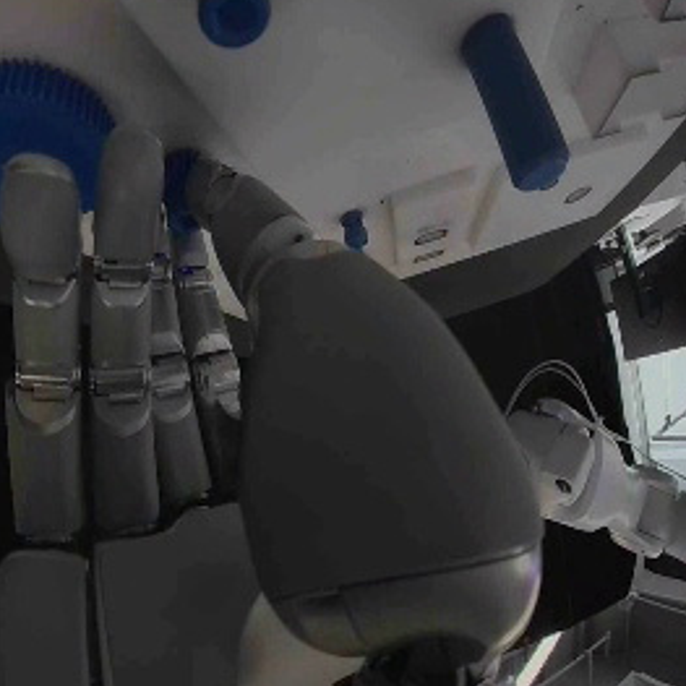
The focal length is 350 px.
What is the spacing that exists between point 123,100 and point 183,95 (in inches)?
0.78

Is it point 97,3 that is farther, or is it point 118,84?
point 118,84

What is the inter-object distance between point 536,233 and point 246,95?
31.9 cm

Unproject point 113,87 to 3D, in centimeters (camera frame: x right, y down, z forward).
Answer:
(-6.7, -6.1, 7.7)

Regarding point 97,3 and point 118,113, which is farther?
point 118,113

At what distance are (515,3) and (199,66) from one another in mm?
88

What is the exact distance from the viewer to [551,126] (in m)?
0.08

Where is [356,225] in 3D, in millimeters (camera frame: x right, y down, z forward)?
(8, -53, 196)

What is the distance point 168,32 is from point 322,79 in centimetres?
4.5

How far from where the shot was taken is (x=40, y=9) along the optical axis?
0.05 metres

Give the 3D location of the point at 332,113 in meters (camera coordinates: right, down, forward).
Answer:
(-0.002, -0.059, 0.103)

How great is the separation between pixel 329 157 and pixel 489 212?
145 mm

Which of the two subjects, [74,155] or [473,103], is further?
[473,103]

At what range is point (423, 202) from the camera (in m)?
0.19

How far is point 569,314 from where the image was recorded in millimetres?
1313

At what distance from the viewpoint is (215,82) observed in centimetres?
7.7

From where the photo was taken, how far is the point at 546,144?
75 mm

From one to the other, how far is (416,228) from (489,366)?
1.27 metres

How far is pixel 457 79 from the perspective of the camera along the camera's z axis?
0.321 ft

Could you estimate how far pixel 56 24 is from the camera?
52 millimetres

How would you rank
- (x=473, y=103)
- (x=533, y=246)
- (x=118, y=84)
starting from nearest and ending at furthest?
(x=118, y=84)
(x=473, y=103)
(x=533, y=246)

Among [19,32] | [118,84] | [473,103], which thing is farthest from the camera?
[473,103]

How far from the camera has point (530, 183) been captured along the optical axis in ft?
0.27
